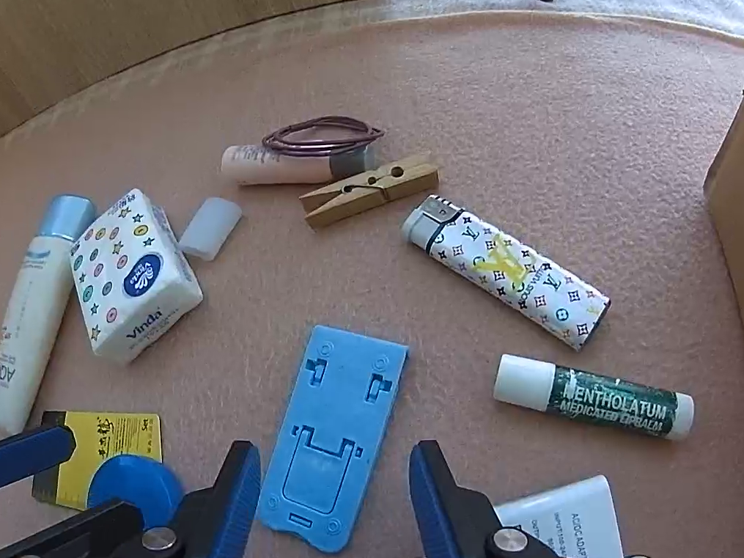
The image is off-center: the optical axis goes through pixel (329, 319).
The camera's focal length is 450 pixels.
so where's the green lip balm relative to the camera? x, y, z please, in inches, axes x right, y down, z forward.
Answer:
(3.2, 0.8, 4.8)
Estimate the offset from the camera to the wooden peg in inches, expressed along x right, y down, z forward.
Answer:
(0.6, -2.3, 7.0)
Tell me the x, y and z of the patterned lighter as seen from the camera, in inches, with x right, y down, z forward.
Answer:
(2.4, -0.9, 5.9)
Locate the white plug adapter in 3D relative to the camera. Output x, y, z in inches, where the axes are x right, y down, z forward.
Answer:
(2.6, 2.0, 4.2)
